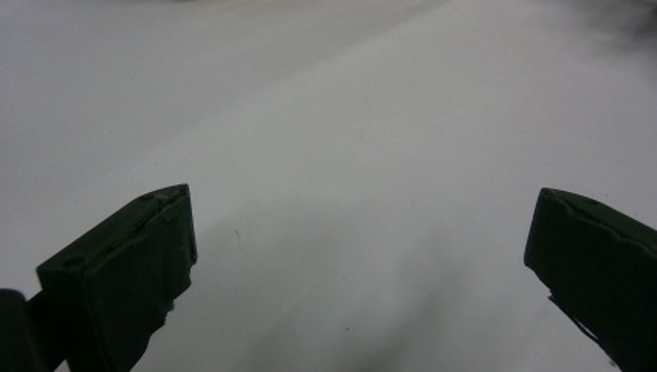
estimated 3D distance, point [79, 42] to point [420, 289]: 25.6 centimeters
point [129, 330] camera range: 6.4 centimeters
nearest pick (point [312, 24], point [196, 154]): point [196, 154]
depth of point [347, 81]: 21.7 centimeters
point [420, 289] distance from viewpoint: 13.8 centimeters
